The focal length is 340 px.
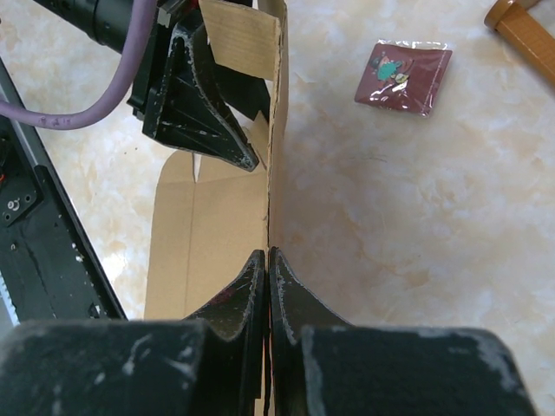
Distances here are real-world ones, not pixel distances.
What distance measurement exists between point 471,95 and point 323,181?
0.148 meters

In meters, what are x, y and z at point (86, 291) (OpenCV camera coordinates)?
(-0.223, 0.094, 0.394)

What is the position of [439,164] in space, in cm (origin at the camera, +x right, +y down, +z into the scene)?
(14.1, -4.1, 29.5)

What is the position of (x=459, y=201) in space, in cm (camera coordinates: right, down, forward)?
(15.5, -0.8, 28.7)

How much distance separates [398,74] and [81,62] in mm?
396

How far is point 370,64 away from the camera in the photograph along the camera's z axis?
1.047ft

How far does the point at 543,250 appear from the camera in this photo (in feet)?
0.871

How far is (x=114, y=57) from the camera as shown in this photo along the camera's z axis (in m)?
0.422

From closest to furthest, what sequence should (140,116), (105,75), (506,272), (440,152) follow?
(140,116), (506,272), (440,152), (105,75)

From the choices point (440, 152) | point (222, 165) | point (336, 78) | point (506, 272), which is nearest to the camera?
point (506, 272)

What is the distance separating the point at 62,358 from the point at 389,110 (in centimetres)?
32.5

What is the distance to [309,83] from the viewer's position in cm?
34.0

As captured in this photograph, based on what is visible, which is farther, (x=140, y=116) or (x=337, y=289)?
(x=337, y=289)

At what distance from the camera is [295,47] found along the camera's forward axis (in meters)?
0.348

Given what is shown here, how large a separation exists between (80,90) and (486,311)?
0.512m

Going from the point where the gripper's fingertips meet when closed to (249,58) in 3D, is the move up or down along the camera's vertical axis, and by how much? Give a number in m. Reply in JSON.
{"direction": "up", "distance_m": 0.097}

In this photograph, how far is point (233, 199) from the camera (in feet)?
1.136

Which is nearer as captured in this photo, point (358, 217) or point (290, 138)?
point (358, 217)

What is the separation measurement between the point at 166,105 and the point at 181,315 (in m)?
0.214

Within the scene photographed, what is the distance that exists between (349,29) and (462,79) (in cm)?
11.7

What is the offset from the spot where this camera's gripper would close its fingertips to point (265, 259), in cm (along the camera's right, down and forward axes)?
(-0.1, -0.1, -1.8)

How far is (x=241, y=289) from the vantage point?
0.322ft

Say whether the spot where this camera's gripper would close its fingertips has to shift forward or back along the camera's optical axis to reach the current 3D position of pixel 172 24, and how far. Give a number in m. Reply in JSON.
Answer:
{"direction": "forward", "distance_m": 0.034}

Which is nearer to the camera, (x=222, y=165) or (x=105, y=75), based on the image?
(x=222, y=165)

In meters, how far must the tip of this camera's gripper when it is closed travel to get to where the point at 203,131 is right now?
0.139

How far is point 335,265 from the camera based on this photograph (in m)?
0.313

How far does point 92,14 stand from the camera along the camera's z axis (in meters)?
0.204
